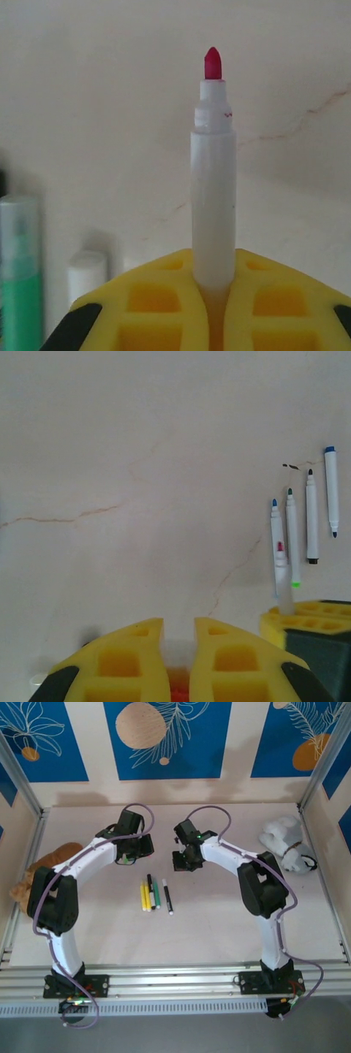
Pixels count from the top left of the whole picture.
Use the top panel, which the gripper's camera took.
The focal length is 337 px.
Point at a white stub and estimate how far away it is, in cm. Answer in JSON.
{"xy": [87, 274], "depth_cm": 13.4}
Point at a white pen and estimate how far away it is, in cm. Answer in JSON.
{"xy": [213, 172], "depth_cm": 6.4}
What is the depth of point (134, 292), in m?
0.068
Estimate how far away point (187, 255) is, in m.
0.085
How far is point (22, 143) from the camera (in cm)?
14.9
